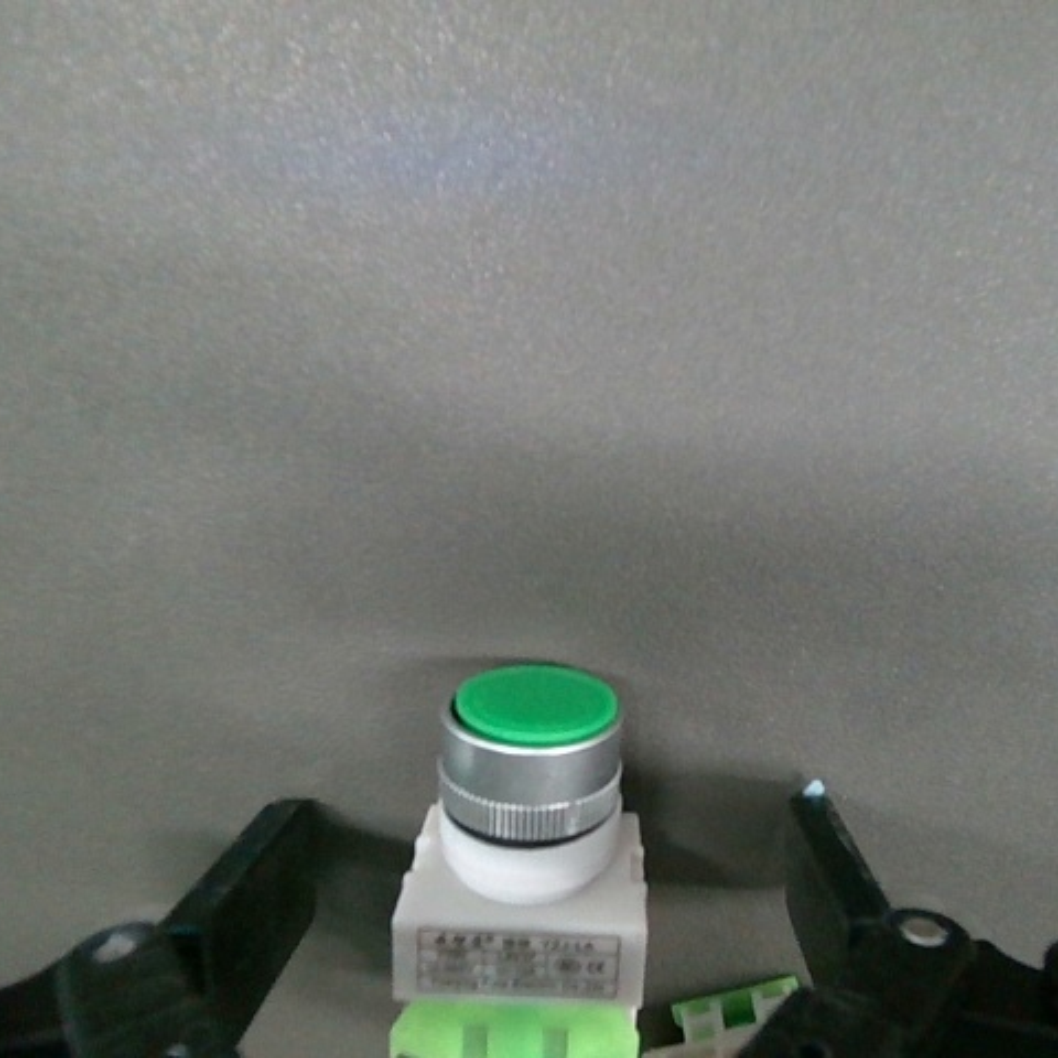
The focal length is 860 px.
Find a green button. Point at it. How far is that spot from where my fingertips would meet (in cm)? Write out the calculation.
Where the fingertips would meet: at (552, 861), depth ~ 16.4 cm
Green button: at (523, 704), depth ~ 12.5 cm
Ahead = object depth - fingertip depth = 12.5 - 16.4 = -3.9 cm
Right of the fingertips ~ -0.2 cm
Down from the fingertips ~ -3.8 cm
Distance = sqrt(ahead**2 + right**2 + down**2) = sqrt((-3.9)**2 + (-0.2)**2 + (-3.8)**2) = 5.4 cm
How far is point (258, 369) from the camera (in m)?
0.13
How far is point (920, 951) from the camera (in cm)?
10.2
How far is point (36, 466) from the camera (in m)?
0.13
